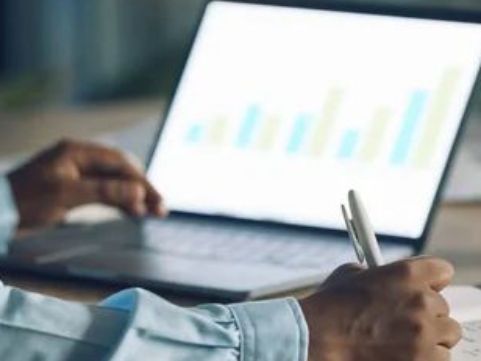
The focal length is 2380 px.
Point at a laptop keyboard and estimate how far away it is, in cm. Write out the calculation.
Position in the image: (249, 246)
Opposite edges: (142, 233), (405, 255)
Apparent span = sqrt((405 - 142)**2 + (255 - 233)**2) = 264 px
True span ~ 20.2 cm
Distance = focal length * true span / apparent span = 2380 * 20.2 / 264 = 182.1 cm
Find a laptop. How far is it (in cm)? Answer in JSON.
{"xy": [289, 147], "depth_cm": 189.5}
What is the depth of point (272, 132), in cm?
190.6
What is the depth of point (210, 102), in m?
1.953
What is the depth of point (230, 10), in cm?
198.1
